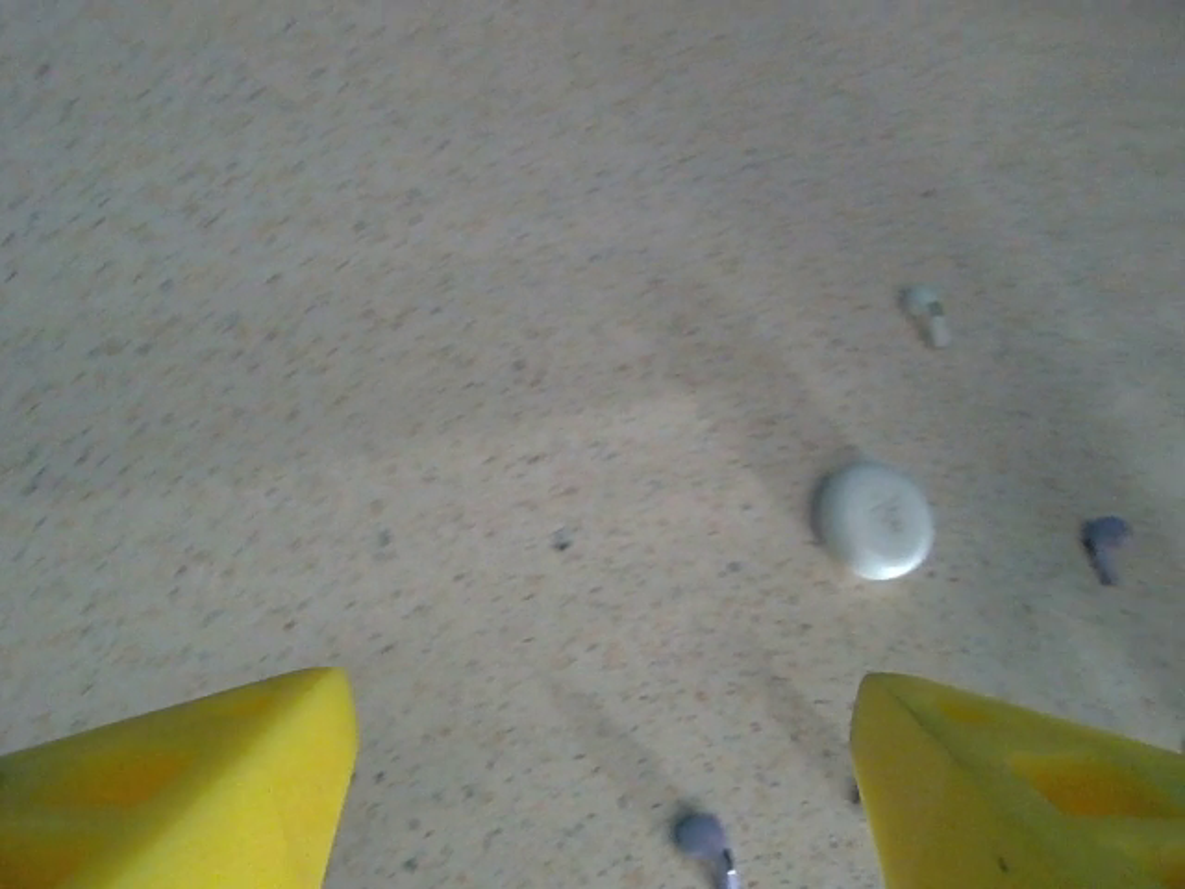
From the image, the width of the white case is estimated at 5 cm.
